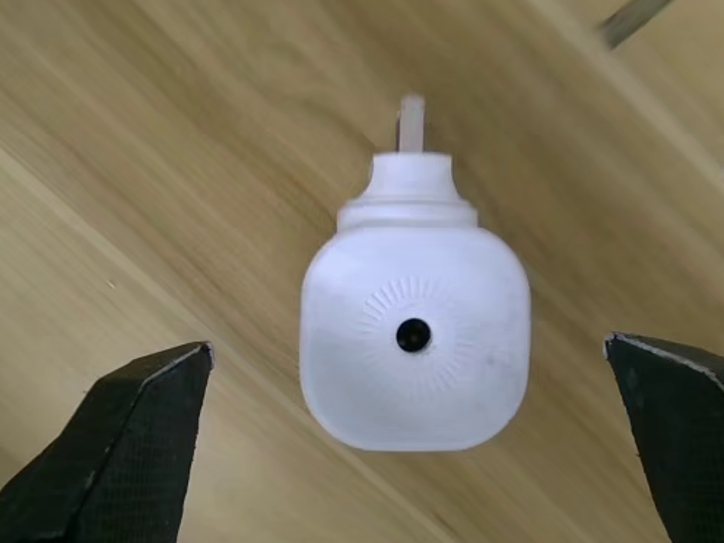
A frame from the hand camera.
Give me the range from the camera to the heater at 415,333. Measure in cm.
10.7 cm.
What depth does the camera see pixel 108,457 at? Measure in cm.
6.3 cm.
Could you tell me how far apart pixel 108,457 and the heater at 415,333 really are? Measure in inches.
2.3 in.
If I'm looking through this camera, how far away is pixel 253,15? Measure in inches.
5.8 in.
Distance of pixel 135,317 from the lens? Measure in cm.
15.2 cm.
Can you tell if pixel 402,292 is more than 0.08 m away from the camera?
Yes.
